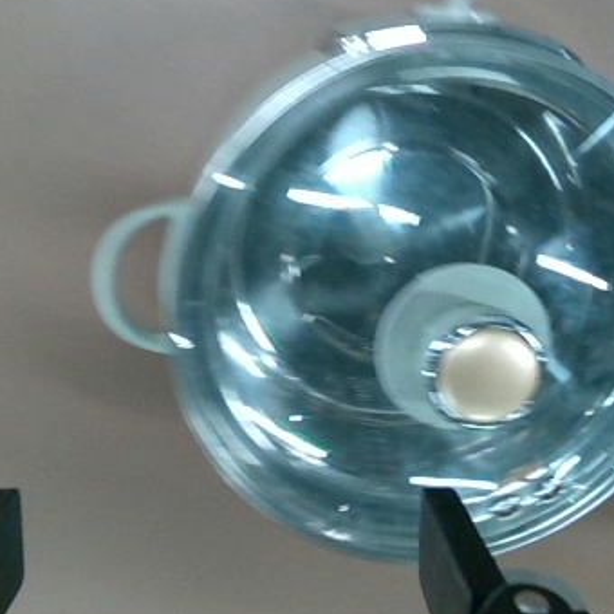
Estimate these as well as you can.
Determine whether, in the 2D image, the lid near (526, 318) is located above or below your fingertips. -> Above
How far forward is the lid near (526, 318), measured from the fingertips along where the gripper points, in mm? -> 103 millimeters
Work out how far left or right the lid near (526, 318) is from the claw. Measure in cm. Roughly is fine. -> Right by 11 centimeters
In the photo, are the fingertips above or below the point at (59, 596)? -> Above
